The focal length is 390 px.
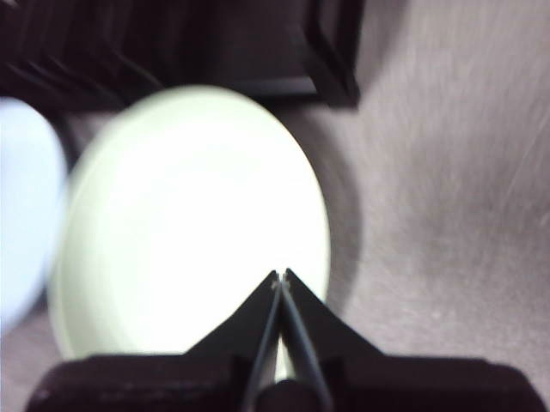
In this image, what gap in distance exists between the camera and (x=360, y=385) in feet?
0.175

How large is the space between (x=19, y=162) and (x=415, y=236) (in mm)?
345

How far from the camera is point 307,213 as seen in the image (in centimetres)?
21.8

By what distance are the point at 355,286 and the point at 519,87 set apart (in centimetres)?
12.7

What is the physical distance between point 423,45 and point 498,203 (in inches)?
3.75

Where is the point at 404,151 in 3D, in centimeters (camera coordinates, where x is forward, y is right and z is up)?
(20.8, 6.6, 2.9)

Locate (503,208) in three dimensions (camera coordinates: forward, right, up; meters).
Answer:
(0.183, 0.104, -0.002)

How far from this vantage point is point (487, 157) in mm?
190

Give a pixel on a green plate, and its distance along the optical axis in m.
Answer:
(190, 223), 0.256 m

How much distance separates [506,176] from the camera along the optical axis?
0.185m

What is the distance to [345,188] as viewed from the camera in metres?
0.219

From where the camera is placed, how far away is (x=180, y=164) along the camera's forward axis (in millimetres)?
260

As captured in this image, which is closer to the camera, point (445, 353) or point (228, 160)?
point (445, 353)

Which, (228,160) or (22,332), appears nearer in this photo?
(228,160)

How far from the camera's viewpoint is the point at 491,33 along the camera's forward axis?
0.652 feet

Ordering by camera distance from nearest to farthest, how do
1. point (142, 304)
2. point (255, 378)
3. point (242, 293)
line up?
point (255, 378) → point (242, 293) → point (142, 304)

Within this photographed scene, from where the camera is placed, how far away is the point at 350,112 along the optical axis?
8.88 inches

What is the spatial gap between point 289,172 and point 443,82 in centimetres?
9.5
